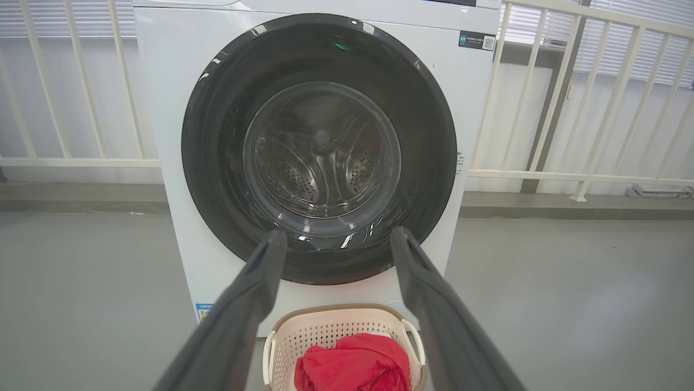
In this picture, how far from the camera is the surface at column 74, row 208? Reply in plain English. From where the picture was taken, the surface at column 74, row 208 is about 131.7 cm away.
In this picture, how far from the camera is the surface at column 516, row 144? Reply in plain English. From where the picture was taken, the surface at column 516, row 144 is about 164.0 cm away.
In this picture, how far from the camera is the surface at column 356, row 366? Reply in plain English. From where the picture was taken, the surface at column 356, row 366 is about 50.9 cm away.
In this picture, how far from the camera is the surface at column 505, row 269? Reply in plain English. From where the picture was taken, the surface at column 505, row 269 is about 106.9 cm away.
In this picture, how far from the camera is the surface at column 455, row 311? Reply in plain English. From where the picture was taken, the surface at column 455, row 311 is about 6.5 cm away.
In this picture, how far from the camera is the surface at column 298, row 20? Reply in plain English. From where the picture was taken, the surface at column 298, row 20 is about 37.6 cm away.
